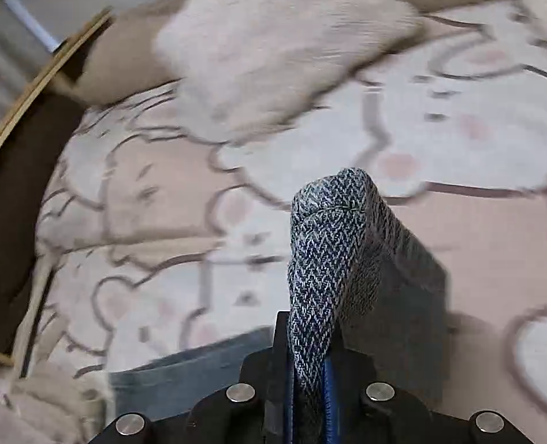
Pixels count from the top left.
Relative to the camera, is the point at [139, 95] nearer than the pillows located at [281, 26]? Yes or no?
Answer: no
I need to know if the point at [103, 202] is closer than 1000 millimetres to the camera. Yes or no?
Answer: yes
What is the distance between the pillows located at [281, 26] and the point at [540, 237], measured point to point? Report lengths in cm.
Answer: about 46.1 centimetres
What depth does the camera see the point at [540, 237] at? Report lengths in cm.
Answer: about 26.0 centimetres
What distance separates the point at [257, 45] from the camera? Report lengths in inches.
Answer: about 20.2 inches
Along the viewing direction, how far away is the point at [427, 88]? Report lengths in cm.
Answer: about 43.7 centimetres
